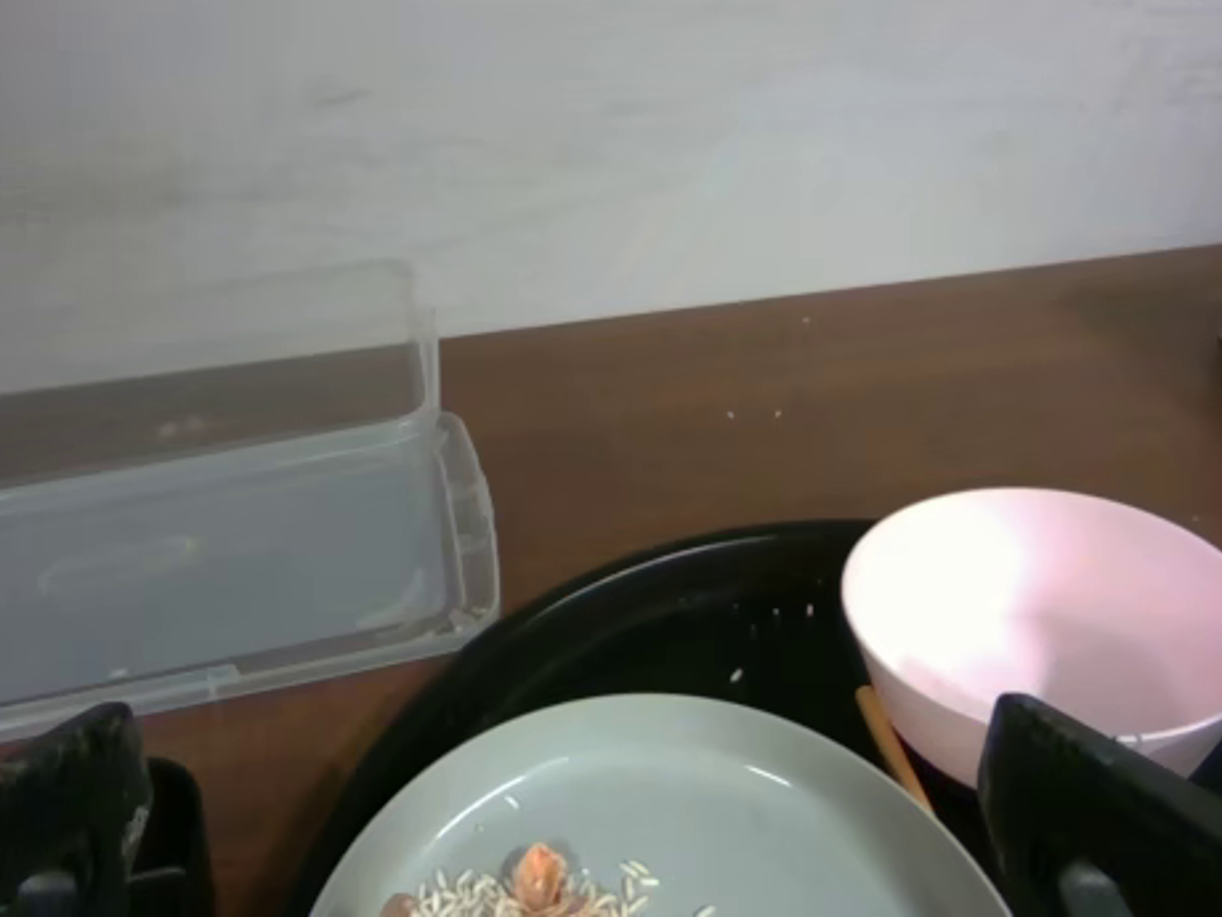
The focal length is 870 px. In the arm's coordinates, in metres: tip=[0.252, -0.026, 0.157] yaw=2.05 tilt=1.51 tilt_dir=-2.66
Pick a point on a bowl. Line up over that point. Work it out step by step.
Bowl: pixel (1061, 628)
Going straight down, the gripper lands: below the picture
Error right in the picture ≈ 0.172 m
Error up in the picture ≈ 0.175 m
Picture right, in the arm's axes = (cos(yaw), sin(yaw)) = (cos(2.05), sin(2.05)) = (-0.461, 0.887)
Picture up, in the arm's axes = (-sin(yaw), cos(yaw)) = (-0.887, -0.461)
Move = error right * picture right + error up * picture up = 0.172 * (-0.461, 0.887) + 0.175 * (-0.887, -0.461) = (-0.235, 0.072) m
Target = tip + move = (0.252, -0.026) + (-0.235, 0.072) = (0.017, 0.046) m
Length of the move = sqrt((-0.235)^2 + 0.072^2) = 0.246 m
Lined up before moving (within 0.02 m)? 0.246 >= 0.02, so no
